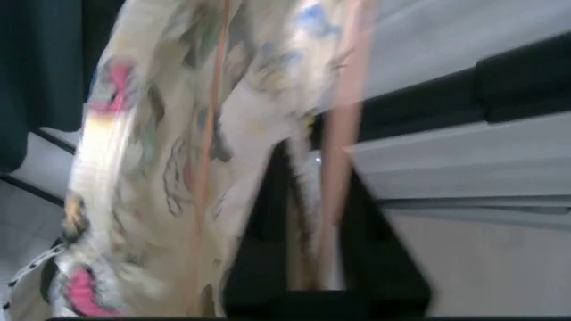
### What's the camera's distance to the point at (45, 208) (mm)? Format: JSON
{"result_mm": 816}

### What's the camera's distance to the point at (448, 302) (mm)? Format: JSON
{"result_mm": 905}

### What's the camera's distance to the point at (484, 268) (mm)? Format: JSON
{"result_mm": 895}

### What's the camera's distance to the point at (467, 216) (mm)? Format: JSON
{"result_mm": 992}

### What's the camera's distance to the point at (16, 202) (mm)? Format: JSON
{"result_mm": 780}

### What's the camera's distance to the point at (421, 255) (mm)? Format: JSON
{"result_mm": 1034}

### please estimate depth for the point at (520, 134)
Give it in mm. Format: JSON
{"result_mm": 882}

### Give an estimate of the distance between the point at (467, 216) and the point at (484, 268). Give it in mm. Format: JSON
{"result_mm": 178}

